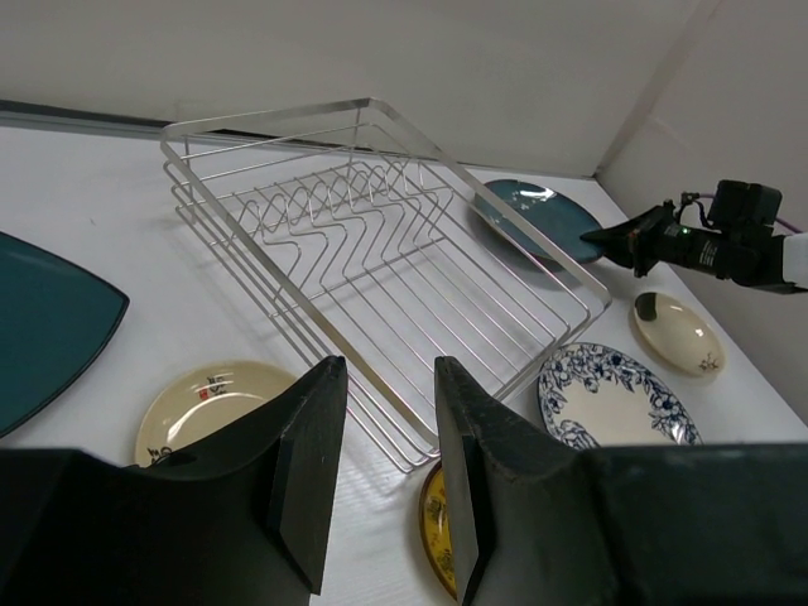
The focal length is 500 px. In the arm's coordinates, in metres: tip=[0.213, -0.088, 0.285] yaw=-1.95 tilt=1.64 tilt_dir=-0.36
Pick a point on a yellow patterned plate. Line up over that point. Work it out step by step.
Yellow patterned plate: at (433, 514)
Where the gripper would land: (264, 595)
Offset right in the image ≈ 0.129 m
Offset up in the image ≈ 0.072 m
Image right, in the arm's axes = (cos(yaw), sin(yaw)) = (cos(-1.95), sin(-1.95)) = (-0.370, -0.929)
Image up, in the arm's axes = (-sin(yaw), cos(yaw)) = (0.929, -0.370)
Move = offset right · image right + offset up · image up = 0.129 · (-0.370, -0.929) + 0.072 · (0.929, -0.370) = (0.019, -0.146) m
New position = tip + move = (0.213, -0.088) + (0.019, -0.146) = (0.232, -0.234) m
Distance to move = √(0.019² + (-0.146)²) = 0.147 m
Lined up to begin with (within 0.02 m)? 0.147 ≥ 0.02, so no
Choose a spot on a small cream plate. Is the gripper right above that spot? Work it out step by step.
Small cream plate: at (220, 392)
Where the gripper would land: (264, 595)
Offset right in the image ≈ -0.068 m
Offset up in the image ≈ 0.152 m
Image right, in the arm's axes = (cos(yaw), sin(yaw)) = (cos(-1.95), sin(-1.95)) = (-0.370, -0.929)
Image up, in the arm's axes = (-sin(yaw), cos(yaw)) = (0.929, -0.370)
Move = offset right · image right + offset up · image up = -0.068 · (-0.370, -0.929) + 0.152 · (0.929, -0.370) = (0.166, 0.007) m
New position = tip + move = (0.213, -0.088) + (0.166, 0.007) = (0.379, -0.081) m
Distance to move = √(0.166² + 0.007²) = 0.166 m
Lined up (within 0.02 m)? 0.166 ≥ 0.02, so no
